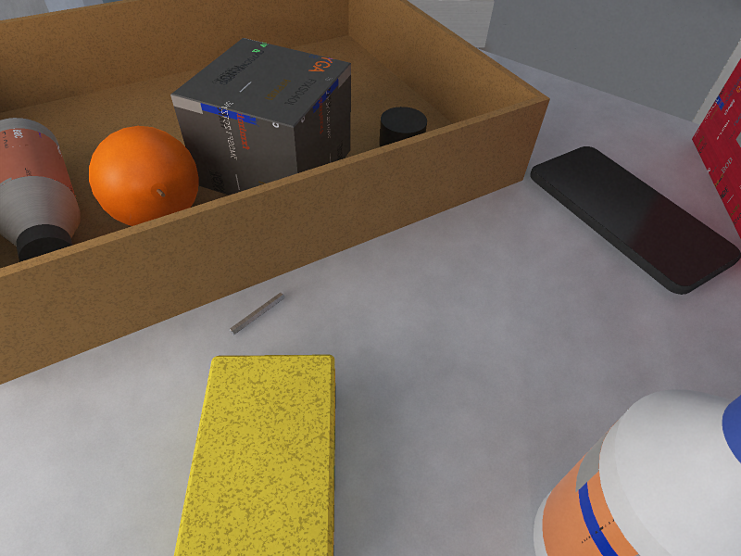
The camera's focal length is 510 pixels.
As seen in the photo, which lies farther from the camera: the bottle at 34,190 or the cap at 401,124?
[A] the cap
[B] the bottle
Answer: [A]
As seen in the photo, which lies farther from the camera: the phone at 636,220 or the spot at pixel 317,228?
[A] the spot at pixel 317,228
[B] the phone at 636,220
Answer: [B]
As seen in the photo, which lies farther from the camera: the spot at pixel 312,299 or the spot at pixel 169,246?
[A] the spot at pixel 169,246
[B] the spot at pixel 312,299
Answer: [B]
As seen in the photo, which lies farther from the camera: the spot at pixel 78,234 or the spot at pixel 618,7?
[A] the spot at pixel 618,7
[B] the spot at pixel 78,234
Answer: [A]
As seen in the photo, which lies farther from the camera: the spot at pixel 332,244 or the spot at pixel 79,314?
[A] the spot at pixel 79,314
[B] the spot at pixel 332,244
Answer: [B]
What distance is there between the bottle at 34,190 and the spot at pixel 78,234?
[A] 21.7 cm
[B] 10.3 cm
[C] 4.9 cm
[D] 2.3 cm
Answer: [C]
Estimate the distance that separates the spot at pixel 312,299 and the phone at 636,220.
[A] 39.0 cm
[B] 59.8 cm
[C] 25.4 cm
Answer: [C]
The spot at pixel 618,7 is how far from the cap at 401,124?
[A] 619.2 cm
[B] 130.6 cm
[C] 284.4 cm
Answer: [C]
